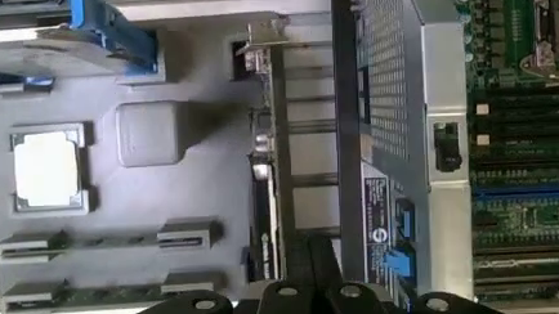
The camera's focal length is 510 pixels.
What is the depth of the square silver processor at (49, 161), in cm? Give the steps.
Real span ≈ 6.2 cm
Endpoints: (48, 126), (52, 214)
Span in pixels = √((52 − 48)² + (214 − 126)²) = 88 px
Depth = focal length × real span ÷ span in pixels = 510 × 6.2 ÷ 88 = 35.9 cm
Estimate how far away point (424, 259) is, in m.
0.209
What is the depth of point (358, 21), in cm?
34.2
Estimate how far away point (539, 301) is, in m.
0.347
